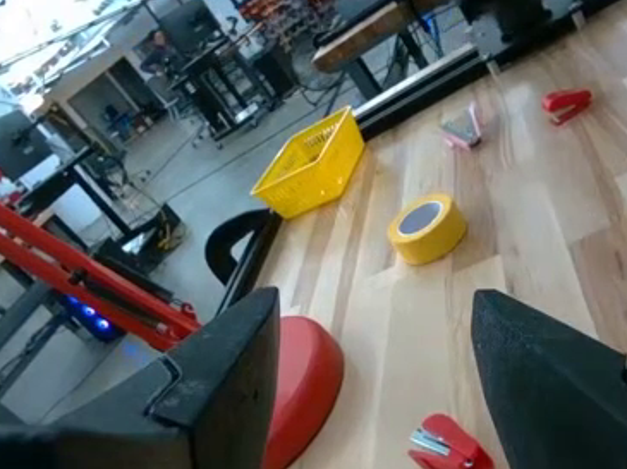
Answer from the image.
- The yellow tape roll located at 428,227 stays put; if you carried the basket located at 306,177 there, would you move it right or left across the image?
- right
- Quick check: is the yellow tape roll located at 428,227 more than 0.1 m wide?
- no
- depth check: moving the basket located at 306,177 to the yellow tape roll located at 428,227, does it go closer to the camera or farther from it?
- closer
